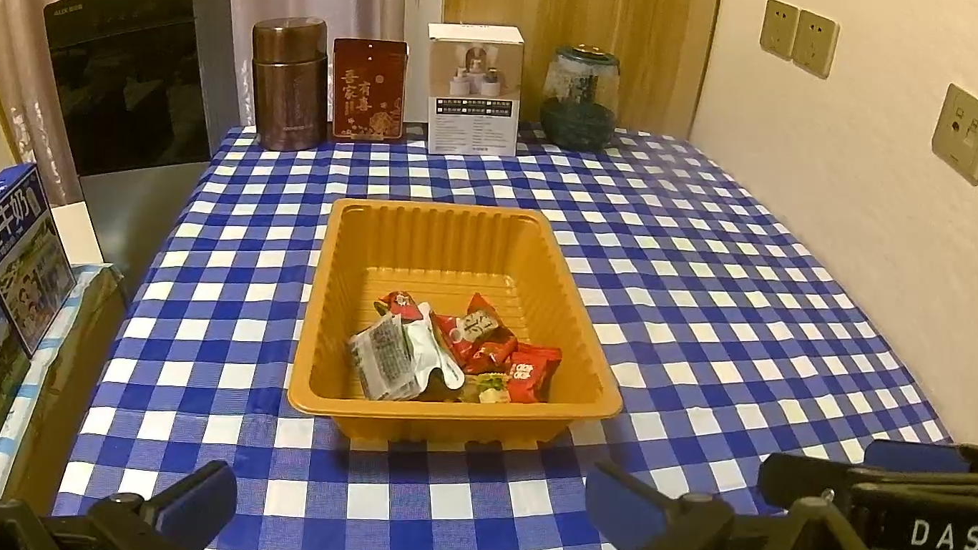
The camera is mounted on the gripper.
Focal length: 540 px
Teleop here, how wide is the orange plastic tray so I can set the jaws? Best guess: 215 mm.
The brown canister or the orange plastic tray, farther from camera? The more distant is the brown canister.
